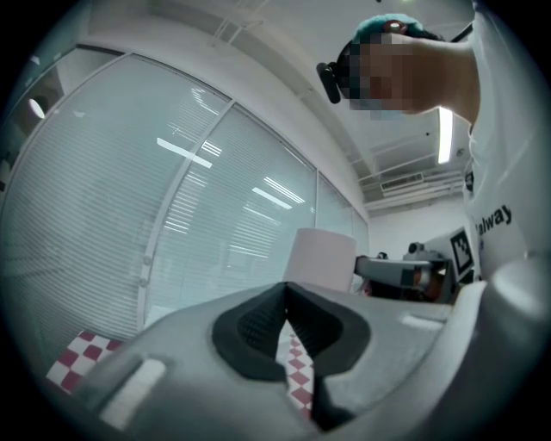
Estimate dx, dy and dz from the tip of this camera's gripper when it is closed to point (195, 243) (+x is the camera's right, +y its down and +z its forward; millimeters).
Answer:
(-435, 68, 496)

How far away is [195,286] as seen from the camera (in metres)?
0.563

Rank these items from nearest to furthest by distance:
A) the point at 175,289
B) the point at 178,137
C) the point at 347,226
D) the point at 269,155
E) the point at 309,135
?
the point at 175,289, the point at 178,137, the point at 269,155, the point at 309,135, the point at 347,226

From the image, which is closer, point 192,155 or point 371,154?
point 192,155

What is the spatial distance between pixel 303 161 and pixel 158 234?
1.453m

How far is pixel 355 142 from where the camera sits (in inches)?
81.35

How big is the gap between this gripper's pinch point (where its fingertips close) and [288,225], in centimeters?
97.7

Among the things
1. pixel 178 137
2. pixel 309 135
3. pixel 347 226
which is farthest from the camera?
pixel 347 226

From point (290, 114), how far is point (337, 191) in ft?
4.198

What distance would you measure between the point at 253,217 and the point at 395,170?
362.3cm

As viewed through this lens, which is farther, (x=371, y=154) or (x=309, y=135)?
(x=371, y=154)

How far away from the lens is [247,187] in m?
0.875

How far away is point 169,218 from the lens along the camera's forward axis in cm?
53.0

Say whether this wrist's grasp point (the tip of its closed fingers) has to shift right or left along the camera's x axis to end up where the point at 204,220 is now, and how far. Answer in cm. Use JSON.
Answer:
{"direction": "left", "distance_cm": 40.9}

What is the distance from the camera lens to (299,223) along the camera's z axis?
117.3cm

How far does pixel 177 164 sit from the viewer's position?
0.573m

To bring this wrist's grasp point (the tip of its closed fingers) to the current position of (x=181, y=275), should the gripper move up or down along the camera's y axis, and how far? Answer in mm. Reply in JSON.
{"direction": "down", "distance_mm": 220}

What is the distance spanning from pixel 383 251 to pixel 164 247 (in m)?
3.880

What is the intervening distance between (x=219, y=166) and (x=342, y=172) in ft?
7.223

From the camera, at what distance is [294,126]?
140.3 centimetres

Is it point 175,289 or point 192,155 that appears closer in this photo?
point 175,289

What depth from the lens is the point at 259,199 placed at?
0.929 m

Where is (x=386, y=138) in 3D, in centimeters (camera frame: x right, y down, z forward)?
(210.3, -158.1, 182.0)

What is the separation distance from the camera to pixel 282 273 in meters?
0.959

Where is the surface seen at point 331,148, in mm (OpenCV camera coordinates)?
(972, -1291, 2079)

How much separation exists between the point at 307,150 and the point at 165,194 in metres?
1.530

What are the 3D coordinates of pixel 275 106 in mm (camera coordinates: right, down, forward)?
(-34, -1306, 1213)
